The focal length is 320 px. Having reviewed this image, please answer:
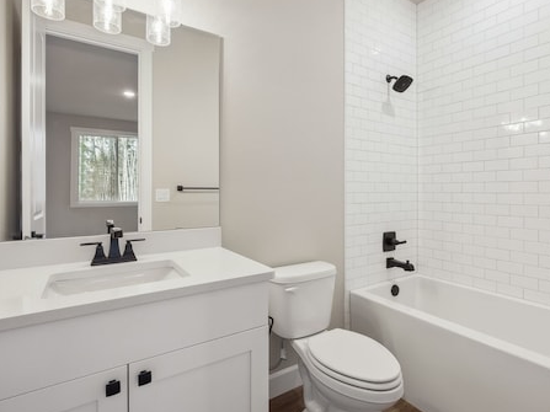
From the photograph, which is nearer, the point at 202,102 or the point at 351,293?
the point at 202,102

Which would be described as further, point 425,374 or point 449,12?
point 449,12

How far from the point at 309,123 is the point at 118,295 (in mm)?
1449

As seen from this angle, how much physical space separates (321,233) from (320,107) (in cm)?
81

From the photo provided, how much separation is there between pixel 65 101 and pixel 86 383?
1.06 meters

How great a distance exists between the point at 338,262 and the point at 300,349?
70cm

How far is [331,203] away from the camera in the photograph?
6.79ft

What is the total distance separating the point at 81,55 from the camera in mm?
1356

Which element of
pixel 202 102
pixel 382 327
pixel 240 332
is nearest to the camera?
pixel 240 332

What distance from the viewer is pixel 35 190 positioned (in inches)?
50.9

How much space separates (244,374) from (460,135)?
212 cm

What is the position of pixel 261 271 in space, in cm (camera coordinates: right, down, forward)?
(-5, 24, 118)

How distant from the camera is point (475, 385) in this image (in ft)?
4.95

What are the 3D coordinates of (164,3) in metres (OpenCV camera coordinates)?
(-0.50, -0.92, 1.41)

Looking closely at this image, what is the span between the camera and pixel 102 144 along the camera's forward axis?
1.40m

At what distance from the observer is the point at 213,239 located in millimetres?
1655

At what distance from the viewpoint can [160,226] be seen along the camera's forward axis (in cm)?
153

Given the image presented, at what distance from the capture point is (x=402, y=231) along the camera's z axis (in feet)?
7.99

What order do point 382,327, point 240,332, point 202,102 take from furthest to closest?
point 382,327 > point 202,102 > point 240,332

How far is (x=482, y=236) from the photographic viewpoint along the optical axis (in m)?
2.13

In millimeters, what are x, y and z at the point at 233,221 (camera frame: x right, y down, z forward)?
(-218, 81, 1718)

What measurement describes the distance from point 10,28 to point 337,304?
2.15 meters

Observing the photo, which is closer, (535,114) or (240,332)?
(240,332)
